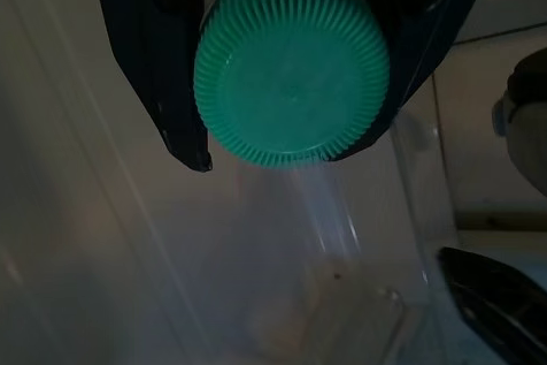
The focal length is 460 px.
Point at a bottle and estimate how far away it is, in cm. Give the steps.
Position in the image: (292, 60)
Edges: (195, 70), (386, 51)
Apparent size = sqrt((386 - 195)^2 + (70 - 51)^2) = 192 px
Actual size: about 2.9 cm
Distance from the camera = focal length * actual size / apparent size = 460 * 2.9 / 192 = 6.9 cm
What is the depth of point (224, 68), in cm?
6.8
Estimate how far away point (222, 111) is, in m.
0.072
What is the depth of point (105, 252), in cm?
22.0
